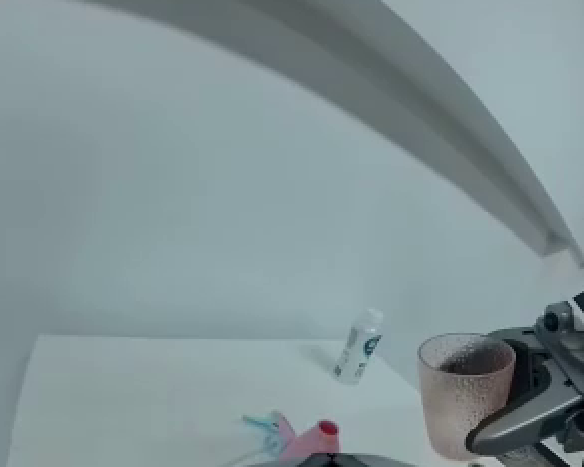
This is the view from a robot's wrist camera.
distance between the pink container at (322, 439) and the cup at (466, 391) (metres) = 0.164
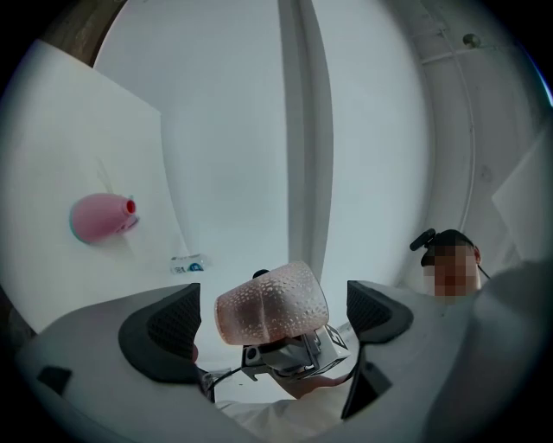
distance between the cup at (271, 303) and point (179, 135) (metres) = 0.704
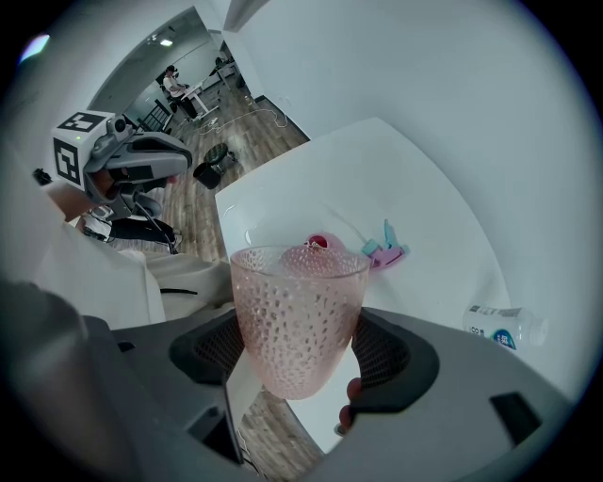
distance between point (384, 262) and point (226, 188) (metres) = 0.462
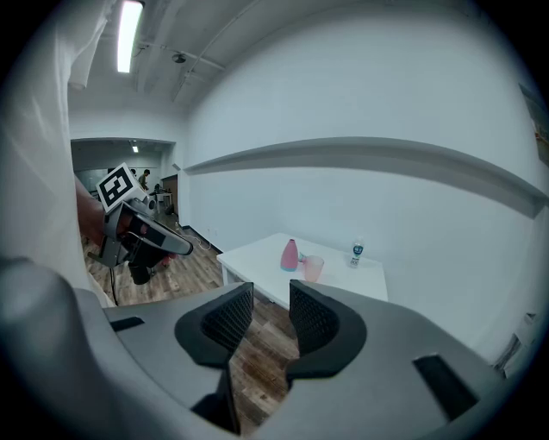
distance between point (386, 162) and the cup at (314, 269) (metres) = 0.768
